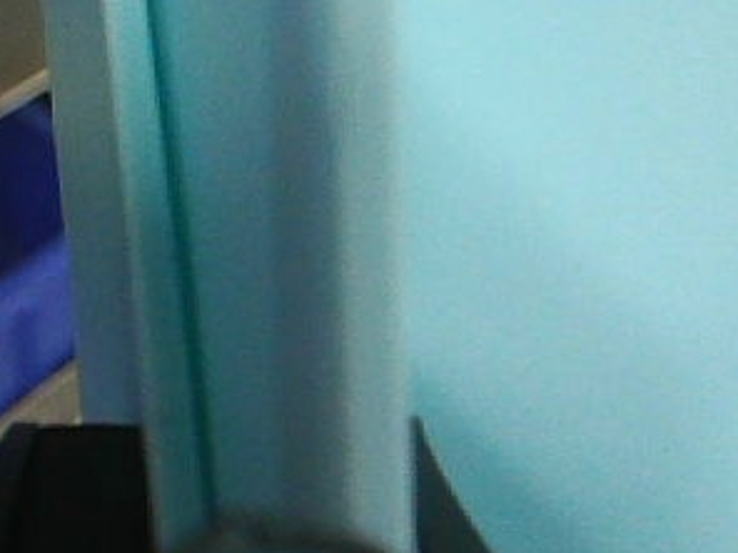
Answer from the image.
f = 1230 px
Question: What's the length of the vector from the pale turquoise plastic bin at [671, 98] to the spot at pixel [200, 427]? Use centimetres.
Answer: About 11.9 centimetres apart.

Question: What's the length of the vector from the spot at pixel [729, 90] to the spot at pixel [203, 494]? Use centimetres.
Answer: About 12.9 centimetres apart.

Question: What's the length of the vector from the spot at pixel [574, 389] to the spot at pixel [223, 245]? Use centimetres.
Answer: About 12.1 centimetres apart.

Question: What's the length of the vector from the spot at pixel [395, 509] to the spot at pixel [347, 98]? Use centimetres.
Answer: About 2.6 centimetres apart.

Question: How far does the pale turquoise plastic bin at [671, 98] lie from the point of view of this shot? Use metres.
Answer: Depth: 0.185 metres.

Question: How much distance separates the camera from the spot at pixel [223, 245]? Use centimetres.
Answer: Estimated at 8.3 centimetres.

